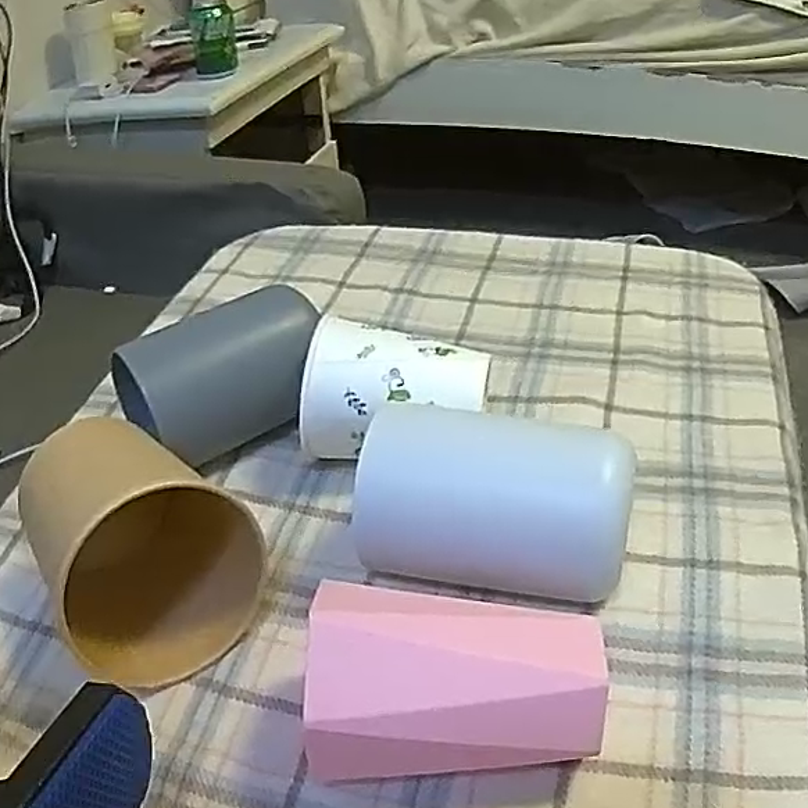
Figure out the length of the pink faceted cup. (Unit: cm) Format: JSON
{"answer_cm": 9.5}

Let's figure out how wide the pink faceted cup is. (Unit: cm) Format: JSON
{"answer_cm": 5.7}

